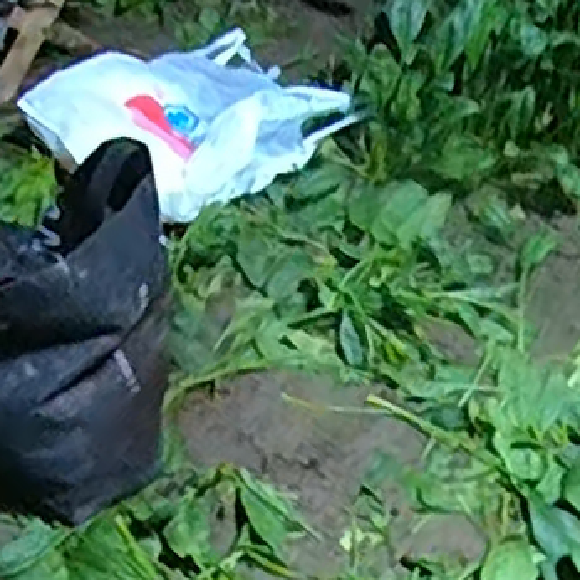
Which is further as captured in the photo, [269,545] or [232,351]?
[232,351]

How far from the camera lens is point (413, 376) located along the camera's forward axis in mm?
1029

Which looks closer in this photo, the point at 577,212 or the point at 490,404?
the point at 490,404

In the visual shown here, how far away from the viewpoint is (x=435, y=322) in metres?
1.055

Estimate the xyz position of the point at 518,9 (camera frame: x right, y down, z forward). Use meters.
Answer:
(0.259, -0.318, 1.193)

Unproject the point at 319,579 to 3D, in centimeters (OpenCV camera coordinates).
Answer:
(2.4, 23.6, 88.4)

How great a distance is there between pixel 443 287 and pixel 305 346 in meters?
0.155

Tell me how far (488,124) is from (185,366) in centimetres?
44.7

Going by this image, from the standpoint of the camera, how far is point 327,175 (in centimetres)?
123.5

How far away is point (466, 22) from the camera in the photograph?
1.192 m

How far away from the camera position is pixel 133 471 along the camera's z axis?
2.996 ft

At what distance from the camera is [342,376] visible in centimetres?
103.6

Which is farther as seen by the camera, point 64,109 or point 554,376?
point 64,109

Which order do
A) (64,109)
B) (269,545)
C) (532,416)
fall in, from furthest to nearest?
(64,109) → (532,416) → (269,545)

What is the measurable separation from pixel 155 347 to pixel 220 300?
18.7 centimetres

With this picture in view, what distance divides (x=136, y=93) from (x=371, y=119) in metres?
0.286

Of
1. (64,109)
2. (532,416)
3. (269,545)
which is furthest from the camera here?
(64,109)

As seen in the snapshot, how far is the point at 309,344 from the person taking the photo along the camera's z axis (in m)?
1.058

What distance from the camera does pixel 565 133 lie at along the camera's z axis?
1.265m

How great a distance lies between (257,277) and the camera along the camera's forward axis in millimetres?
1108

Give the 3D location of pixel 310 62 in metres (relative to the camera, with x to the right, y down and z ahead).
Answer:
(0.028, -0.306, 1.419)

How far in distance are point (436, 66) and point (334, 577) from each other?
0.587 m

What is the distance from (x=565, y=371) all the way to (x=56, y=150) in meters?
0.588
